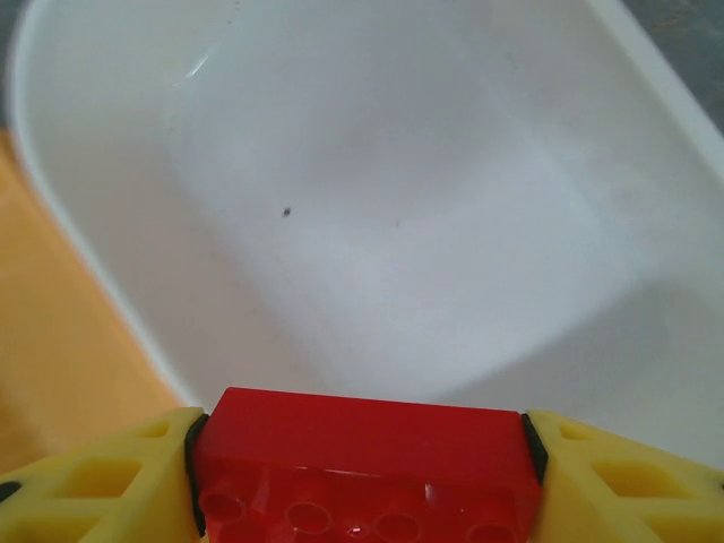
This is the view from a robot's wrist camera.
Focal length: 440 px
Query: Please give distance of the surface at (x=505, y=313) from the smooth rounded white tub at (x=396, y=226). Use a full sentence.
Result: A string stretched from the surface at (x=505, y=313) to the smooth rounded white tub at (x=396, y=226) would measure 5.6 centimetres.
Query: Estimate depth: the smooth rounded white tub at (x=396, y=226). Use a full sentence.
Result: The smooth rounded white tub at (x=396, y=226) appears at a camera distance of 18.3 centimetres.
Query: Work out which of the surface at (x=509, y=306) and the glossy studded red brick at (x=362, y=454) is closer to the camera. Use a full sentence.
Result: Weighing the surface at (x=509, y=306) against the glossy studded red brick at (x=362, y=454) for camera distance, the nearer is the glossy studded red brick at (x=362, y=454).
Query: Is the surface at (x=182, y=517) more than 5 centimetres from where the picture was taken? Reply YES or NO.
Result: YES
Query: From this vantage point, how far off is the surface at (x=7, y=371)? Use a full sentence.
Result: The range from the camera to the surface at (x=7, y=371) is 24.3 centimetres.
Query: What distance is the surface at (x=705, y=240) from the camera at? Use a full sentence.
Result: The camera depth at the surface at (x=705, y=240) is 15.8 centimetres.
Query: Which object lies further away from the lens, the surface at (x=158, y=398) or the surface at (x=677, y=419)? Use a full sentence.
Result: Comparing the surface at (x=677, y=419) and the surface at (x=158, y=398), the more distant object is the surface at (x=158, y=398).
